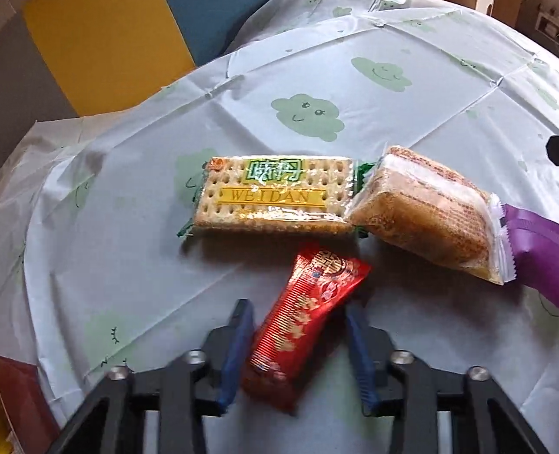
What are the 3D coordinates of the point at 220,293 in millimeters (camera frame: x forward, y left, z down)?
(137, 32, 35)

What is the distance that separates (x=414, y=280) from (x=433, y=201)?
0.136 ft

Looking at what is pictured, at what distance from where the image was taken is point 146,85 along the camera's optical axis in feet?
2.062

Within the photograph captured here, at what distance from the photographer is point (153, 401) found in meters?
0.062

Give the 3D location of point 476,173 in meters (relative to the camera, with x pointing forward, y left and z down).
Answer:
(0.147, -0.136, -0.039)

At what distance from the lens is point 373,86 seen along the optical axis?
0.204m

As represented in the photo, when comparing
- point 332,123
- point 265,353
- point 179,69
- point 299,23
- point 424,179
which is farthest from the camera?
point 179,69

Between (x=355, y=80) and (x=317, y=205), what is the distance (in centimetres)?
15.5

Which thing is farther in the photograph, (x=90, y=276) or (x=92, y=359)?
(x=90, y=276)

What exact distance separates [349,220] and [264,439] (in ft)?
0.375

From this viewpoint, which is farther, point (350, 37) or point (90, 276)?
point (350, 37)

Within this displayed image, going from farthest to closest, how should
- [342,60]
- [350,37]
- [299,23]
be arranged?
[299,23], [350,37], [342,60]

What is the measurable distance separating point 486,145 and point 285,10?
69.7 cm

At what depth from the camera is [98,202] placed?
18.7cm

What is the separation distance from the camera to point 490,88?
188 millimetres

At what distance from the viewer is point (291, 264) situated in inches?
5.46

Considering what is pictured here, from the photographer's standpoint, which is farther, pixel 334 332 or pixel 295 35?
pixel 295 35

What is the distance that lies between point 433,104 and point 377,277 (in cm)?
16.7

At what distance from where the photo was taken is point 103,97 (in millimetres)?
579

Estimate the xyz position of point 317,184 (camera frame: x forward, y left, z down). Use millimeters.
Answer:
(139, -20, -22)

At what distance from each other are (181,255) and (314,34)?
30.0 centimetres

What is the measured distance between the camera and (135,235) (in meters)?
0.165

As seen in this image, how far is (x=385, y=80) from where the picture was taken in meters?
0.207
